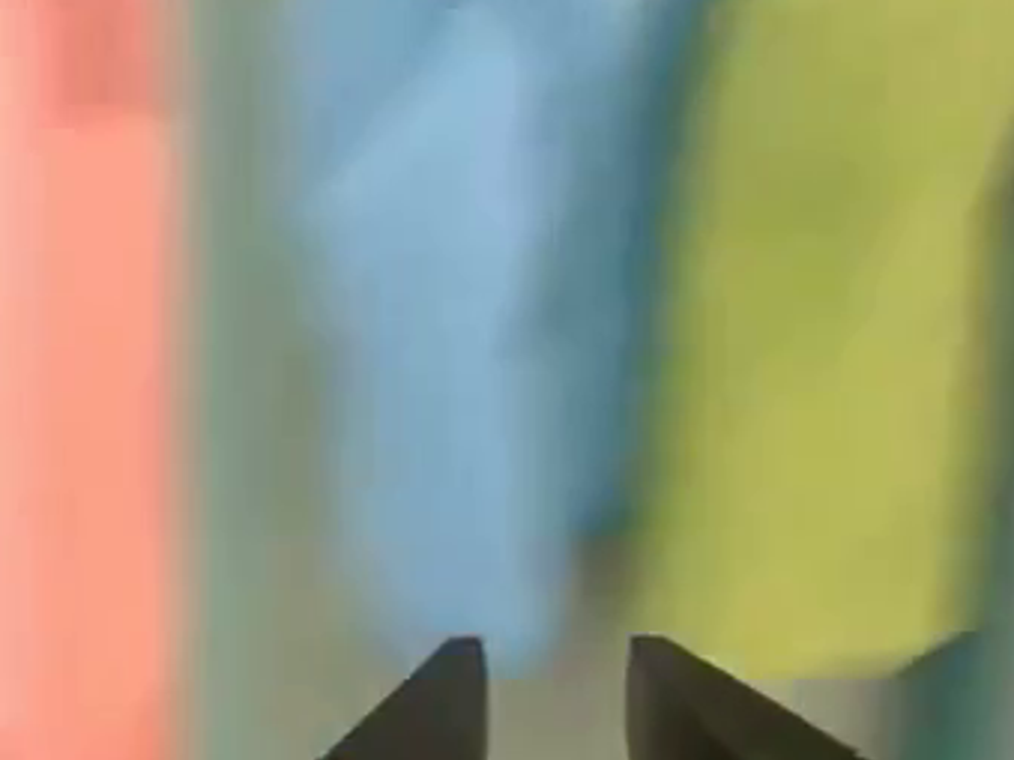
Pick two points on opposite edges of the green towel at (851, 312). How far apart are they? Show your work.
Physical span ≈ 7.0 cm
Edge pixels: (671, 286), (988, 332)
Span in the image = √((988 - 671)² + (332 - 286)²) = 320 px
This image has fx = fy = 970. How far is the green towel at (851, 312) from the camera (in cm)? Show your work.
Depth = focal length · physical span / span in the image = 970 · 7.0 / 320 = 21.2 cm
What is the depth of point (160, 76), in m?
0.24
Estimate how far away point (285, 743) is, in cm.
26.6
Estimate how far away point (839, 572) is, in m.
0.21
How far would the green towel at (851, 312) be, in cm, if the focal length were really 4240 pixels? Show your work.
Depth = focal length · physical span / span in the image = 4240 · 7.0 / 320 = 92.8 cm
